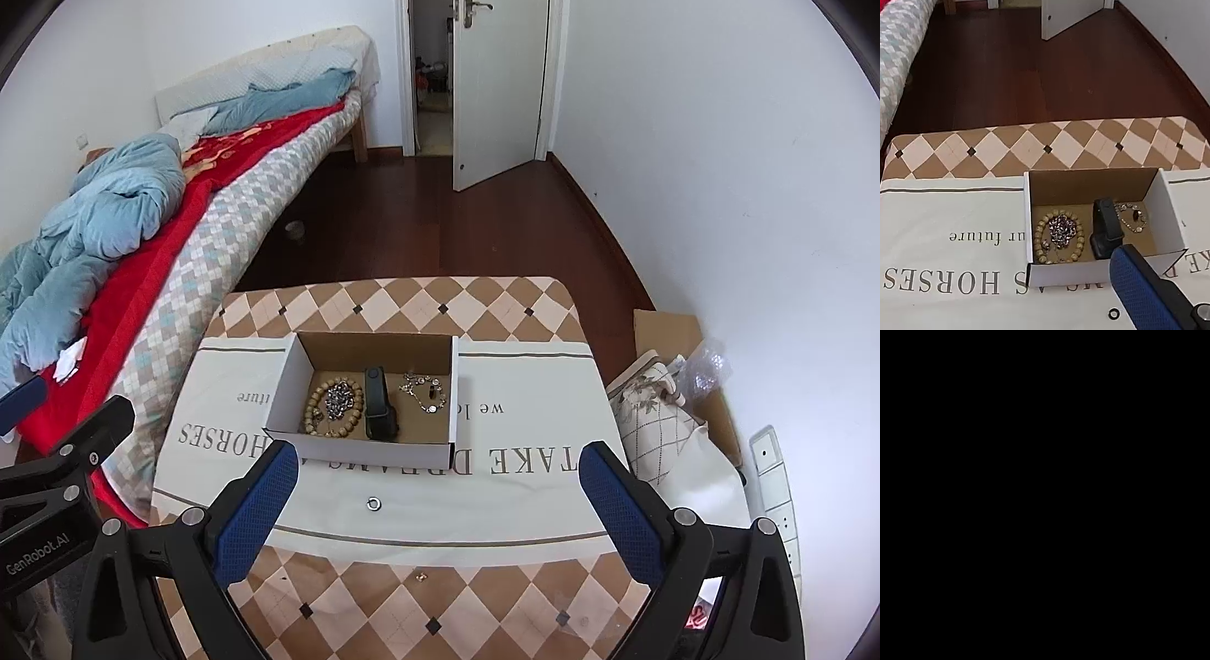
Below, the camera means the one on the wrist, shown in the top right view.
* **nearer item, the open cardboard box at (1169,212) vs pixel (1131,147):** open cardboard box at (1169,212)
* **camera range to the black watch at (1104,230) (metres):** 0.36
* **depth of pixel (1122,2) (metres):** 2.00
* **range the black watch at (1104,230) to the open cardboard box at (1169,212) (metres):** 0.09
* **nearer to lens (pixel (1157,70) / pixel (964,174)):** pixel (964,174)
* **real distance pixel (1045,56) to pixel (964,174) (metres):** 1.26
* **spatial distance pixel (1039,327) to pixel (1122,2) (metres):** 2.24
